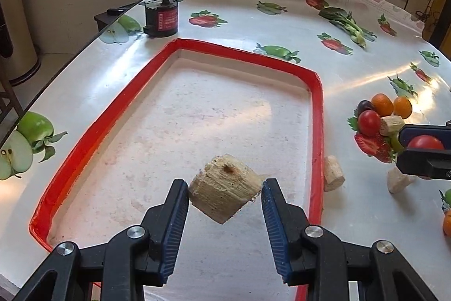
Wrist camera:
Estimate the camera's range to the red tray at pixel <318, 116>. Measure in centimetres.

25.5

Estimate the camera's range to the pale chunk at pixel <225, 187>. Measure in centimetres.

11.1

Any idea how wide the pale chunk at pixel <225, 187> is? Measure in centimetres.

2.7

